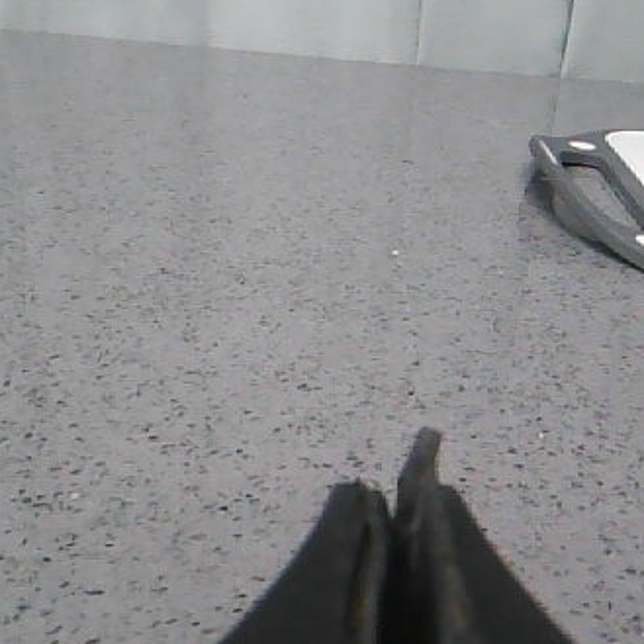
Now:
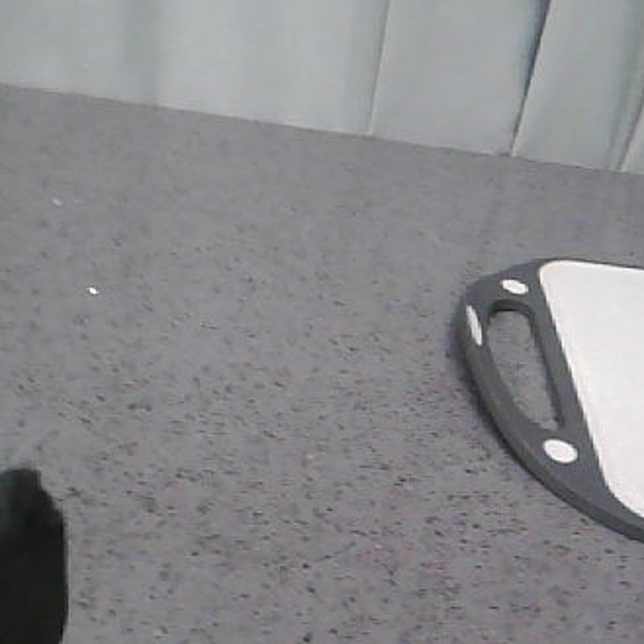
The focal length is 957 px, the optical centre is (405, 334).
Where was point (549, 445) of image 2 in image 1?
[640, 238]
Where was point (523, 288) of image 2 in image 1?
[591, 146]
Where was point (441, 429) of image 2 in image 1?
[526, 236]
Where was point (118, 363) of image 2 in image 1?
[194, 196]
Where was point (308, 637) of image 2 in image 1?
[417, 362]
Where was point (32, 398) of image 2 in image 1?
[113, 215]
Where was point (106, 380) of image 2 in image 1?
[185, 206]
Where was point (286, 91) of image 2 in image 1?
[334, 27]
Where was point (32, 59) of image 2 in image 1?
[87, 13]
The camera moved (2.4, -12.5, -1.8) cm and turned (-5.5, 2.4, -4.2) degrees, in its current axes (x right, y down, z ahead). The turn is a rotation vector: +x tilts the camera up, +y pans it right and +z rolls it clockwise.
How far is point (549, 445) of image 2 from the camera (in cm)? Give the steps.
Same point in image 1: (640, 238)
Lens distortion: small
Without the rotation = (640, 238) rotated by (5.5, -2.4, 4.2) degrees = (611, 162)
Parallax in y = 162 − 445 = -283 px
Pixels from centre = 162 − 334 = -172 px
Depth = (focal length × move down − pixels from centre × move ahead) ÷ parallax = (957 × (-12.5) − (-172) × (-1.8)) ÷ (-283) = (-11962.5 − 309.6) ÷ (-283) = -12272.1 ÷ (-283) = 43.4 cm
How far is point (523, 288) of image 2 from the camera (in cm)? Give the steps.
Same point in image 1: (591, 146)
Lens distortion: small
Without the rotation = (591, 146) rotated by (5.5, -2.4, 4.2) degrees = (570, 63)
Parallax in y = 63 − 288 = -225 px
Pixels from centre = 63 − 334 = -271 px
Depth = (focal length × move down − pixels from centre × move ahead) ÷ parallax = (957 × (-12.5) − (-271) × (-1.8)) ÷ (-225) = (-11962.5 − 487.8) ÷ (-225) = -12450.3 ÷ (-225) = 55.3 cm
